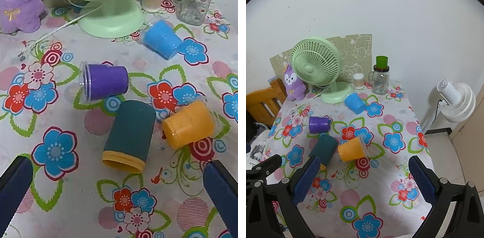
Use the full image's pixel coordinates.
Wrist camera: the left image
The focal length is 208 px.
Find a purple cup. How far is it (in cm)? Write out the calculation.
Pixel: (106, 81)
Opposite edges: (104, 62), (107, 97)
Size in pixels = √((107 - 104)² + (97 - 62)²) = 35 px
Real size ≈ 6.2 cm
Depth = focal length × real size / size in pixels = 208 × 6.2 / 35 = 36.8 cm
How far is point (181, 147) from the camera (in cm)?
34.6
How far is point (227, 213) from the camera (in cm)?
7.6
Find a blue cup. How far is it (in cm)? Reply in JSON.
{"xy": [162, 39], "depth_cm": 41.8}
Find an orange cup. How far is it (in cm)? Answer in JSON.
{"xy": [188, 123], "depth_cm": 30.7}
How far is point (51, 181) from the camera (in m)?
0.315
